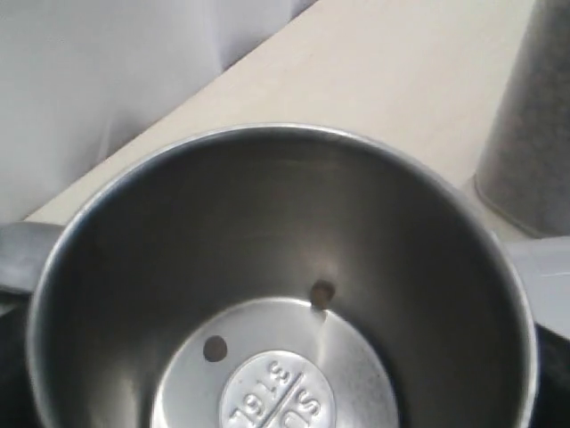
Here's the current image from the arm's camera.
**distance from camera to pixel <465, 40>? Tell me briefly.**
365 millimetres or so.

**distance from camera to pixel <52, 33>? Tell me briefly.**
232 millimetres or so.

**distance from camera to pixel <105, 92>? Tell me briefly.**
276 millimetres or so.

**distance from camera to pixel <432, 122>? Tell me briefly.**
304 millimetres or so.

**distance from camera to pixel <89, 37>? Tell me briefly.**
250 millimetres or so.

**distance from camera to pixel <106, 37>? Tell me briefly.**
258 millimetres or so.

